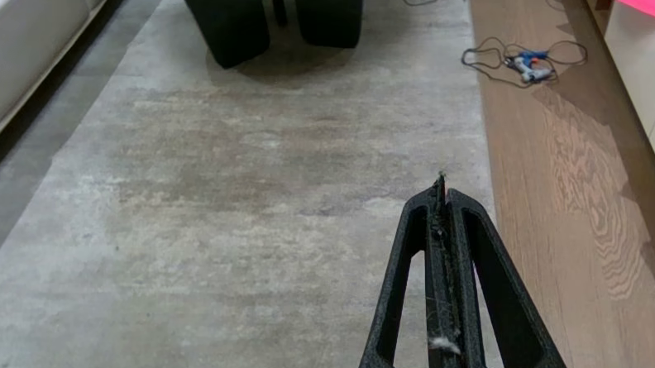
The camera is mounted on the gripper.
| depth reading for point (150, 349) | 1.3 meters. |
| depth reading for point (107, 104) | 2.1 meters. |
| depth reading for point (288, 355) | 1.3 meters. |
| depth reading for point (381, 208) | 1.6 meters. |
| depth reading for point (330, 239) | 1.5 meters. |
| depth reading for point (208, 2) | 2.0 meters. |
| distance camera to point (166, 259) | 1.5 meters. |
